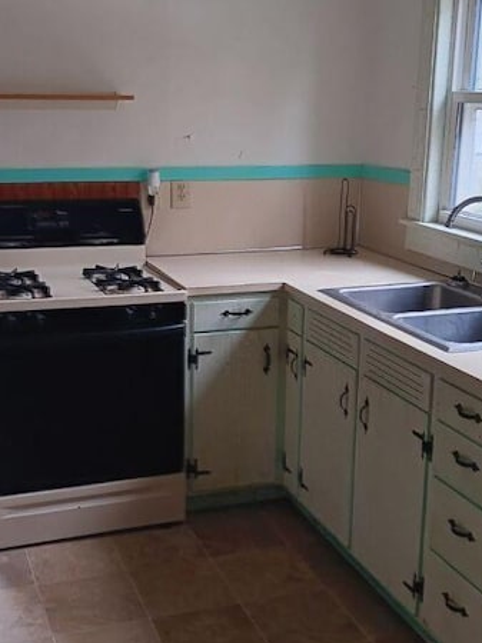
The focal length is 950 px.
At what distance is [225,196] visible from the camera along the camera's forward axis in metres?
3.94

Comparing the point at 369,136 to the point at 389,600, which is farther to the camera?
the point at 369,136

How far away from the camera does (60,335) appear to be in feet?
10.3

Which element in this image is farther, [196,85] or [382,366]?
[196,85]

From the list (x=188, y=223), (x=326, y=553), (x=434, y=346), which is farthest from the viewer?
(x=188, y=223)

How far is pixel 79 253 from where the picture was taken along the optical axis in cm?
369

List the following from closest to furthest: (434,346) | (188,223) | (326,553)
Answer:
(434,346) → (326,553) → (188,223)

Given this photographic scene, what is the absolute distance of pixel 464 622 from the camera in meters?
2.51

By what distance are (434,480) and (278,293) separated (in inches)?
42.6

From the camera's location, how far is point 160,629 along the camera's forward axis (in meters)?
2.81

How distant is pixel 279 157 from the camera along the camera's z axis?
4006mm

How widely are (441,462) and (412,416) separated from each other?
0.18 metres

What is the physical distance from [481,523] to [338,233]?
6.52ft

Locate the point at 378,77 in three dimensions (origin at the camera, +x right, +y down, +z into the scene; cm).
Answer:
(58, -103, 402)

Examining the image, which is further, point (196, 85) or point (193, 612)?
point (196, 85)

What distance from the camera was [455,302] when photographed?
3333 millimetres

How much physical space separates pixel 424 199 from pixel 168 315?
3.80ft

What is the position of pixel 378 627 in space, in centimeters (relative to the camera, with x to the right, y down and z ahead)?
(41, 92, 287)

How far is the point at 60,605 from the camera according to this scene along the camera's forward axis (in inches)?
115

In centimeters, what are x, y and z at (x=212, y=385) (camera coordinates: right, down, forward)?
(-11, 23, 346)

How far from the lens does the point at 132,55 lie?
12.1 ft

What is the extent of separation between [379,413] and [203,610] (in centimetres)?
81

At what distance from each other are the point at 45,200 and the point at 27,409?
0.92 meters
